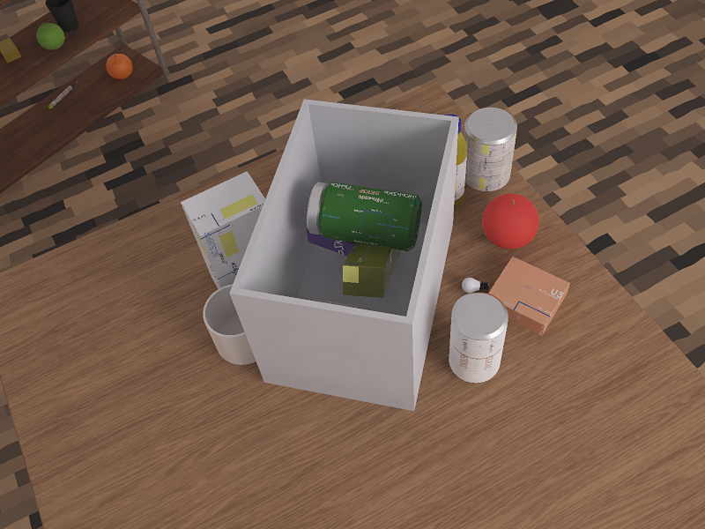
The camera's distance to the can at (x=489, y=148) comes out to 1070 millimeters.
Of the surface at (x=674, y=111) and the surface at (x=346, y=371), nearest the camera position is the surface at (x=346, y=371).
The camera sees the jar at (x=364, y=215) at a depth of 910 millimeters.
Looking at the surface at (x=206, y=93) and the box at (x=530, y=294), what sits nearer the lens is the box at (x=530, y=294).
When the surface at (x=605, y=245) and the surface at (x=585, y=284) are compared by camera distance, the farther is the surface at (x=605, y=245).
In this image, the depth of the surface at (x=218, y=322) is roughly 1036 millimeters.
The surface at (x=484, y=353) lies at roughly 906 millimeters from the camera.
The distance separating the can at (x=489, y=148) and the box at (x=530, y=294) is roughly 216 millimeters.
